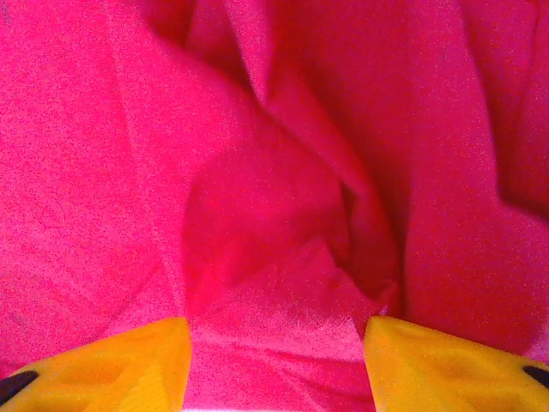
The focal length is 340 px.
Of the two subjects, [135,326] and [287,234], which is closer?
[287,234]

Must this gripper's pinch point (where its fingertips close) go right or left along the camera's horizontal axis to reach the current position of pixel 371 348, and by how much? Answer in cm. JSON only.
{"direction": "right", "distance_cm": 2.5}

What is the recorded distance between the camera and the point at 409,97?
0.323 ft

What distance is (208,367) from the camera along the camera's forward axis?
0.173 meters

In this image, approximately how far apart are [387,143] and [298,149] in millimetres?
28

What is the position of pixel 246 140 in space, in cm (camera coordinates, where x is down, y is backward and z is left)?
(-2.2, -11.2, 0.8)

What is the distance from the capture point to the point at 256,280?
0.128 m

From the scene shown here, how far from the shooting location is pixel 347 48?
99 mm

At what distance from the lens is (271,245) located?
12.9 cm

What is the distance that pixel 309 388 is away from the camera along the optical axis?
0.482 feet

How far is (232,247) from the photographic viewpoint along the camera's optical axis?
0.134 metres

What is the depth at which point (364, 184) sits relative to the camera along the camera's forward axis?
0.107 meters

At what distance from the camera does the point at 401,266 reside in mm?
113

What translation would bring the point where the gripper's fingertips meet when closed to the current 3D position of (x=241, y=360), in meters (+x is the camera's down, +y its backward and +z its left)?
(0.040, -0.071, 0.016)

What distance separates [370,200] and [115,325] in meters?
0.189

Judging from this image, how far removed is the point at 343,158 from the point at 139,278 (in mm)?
138

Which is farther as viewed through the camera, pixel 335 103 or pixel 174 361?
pixel 335 103

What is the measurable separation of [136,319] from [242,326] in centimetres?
10.4

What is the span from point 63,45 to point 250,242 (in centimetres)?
11.3

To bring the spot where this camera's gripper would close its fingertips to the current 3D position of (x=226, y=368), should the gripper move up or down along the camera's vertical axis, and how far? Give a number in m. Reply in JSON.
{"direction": "down", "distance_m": 0.046}

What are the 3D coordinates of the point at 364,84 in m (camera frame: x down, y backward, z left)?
(-0.037, -0.102, -0.029)

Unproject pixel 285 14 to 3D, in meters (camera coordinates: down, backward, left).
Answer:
(-0.057, -0.099, -0.004)

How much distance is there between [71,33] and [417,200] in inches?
5.76

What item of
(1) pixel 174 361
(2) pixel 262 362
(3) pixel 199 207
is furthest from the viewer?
(2) pixel 262 362

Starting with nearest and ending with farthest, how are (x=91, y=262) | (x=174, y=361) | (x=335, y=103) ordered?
(x=174, y=361) < (x=335, y=103) < (x=91, y=262)

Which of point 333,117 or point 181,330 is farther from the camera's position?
point 333,117

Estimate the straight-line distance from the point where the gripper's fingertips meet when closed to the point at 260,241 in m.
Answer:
0.043
